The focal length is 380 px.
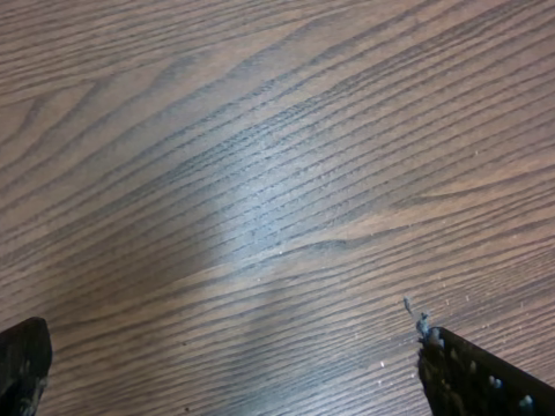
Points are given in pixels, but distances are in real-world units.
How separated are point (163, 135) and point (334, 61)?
110 mm

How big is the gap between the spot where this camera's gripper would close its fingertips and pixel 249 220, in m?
0.122

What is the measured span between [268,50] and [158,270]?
142 millimetres

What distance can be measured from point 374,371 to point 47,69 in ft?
0.827

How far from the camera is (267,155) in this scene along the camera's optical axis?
0.217 metres

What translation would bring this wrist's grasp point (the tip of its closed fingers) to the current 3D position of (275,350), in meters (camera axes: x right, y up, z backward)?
(0.008, -0.047, -0.117)

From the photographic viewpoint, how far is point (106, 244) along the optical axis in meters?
0.198

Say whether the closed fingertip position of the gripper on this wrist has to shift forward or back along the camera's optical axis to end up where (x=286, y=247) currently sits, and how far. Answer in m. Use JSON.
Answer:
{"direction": "forward", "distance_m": 0.121}

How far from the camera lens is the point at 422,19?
9.43 inches

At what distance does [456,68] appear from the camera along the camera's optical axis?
0.793 feet

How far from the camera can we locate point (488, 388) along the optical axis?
0.244 ft

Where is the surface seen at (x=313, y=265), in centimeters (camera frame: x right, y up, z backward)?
(2.0, -3.3, -21.8)

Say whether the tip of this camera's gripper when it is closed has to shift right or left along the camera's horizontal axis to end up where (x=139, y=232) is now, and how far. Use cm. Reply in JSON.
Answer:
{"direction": "left", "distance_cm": 6.7}

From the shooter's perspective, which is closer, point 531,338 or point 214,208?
point 214,208

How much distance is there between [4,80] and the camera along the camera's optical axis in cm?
19.3

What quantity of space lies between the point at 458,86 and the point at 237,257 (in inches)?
6.74

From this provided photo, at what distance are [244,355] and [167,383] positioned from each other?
45mm

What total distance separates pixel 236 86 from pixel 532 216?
0.198 m

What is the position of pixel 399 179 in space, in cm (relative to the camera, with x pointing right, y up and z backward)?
(7.2, 1.7, -23.1)

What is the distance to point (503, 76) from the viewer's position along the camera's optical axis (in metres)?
0.247

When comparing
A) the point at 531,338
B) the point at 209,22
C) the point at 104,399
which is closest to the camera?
the point at 104,399

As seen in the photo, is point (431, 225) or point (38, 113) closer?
point (38, 113)

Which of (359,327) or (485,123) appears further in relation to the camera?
(485,123)

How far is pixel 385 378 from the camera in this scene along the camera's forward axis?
0.223m

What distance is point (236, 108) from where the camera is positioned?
8.48 inches

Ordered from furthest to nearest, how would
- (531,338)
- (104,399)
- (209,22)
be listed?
(531,338), (209,22), (104,399)

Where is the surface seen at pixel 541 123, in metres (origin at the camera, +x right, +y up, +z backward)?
(0.165, 0.053, -0.250)
